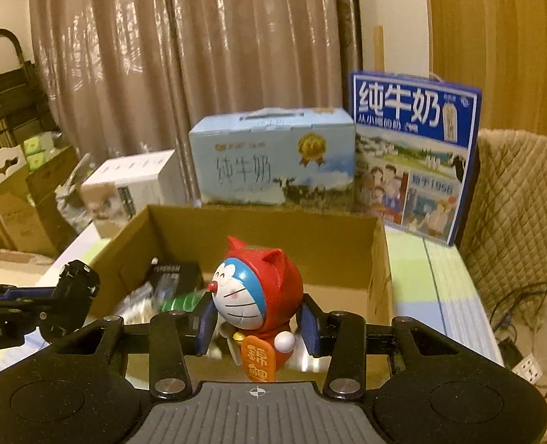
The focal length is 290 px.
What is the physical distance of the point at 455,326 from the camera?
33.9 cm

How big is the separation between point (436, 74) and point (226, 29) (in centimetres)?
103.5

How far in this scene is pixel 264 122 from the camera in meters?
0.472

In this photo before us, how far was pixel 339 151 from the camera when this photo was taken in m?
0.465

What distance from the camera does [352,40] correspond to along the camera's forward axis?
1.085m

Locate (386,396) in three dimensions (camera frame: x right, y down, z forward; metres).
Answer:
(0.024, 0.036, 0.052)

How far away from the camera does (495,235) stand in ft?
1.720

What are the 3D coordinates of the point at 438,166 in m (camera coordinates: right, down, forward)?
(0.270, -0.091, 0.428)

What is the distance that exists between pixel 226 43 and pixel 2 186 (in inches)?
46.79

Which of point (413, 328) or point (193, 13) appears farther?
point (193, 13)

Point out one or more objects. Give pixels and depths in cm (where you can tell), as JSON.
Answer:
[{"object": "quilted chair", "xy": [516, 208]}, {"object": "red cat hood", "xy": [283, 295], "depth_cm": 11.8}]

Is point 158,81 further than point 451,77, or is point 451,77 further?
point 158,81

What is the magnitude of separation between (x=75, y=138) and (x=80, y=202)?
2.580ft

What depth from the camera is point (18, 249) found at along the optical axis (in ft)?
3.242

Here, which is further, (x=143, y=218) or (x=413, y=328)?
(x=143, y=218)

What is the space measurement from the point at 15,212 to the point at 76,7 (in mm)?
1164

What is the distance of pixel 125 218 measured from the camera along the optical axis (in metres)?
0.546

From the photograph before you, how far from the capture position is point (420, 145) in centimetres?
43.4
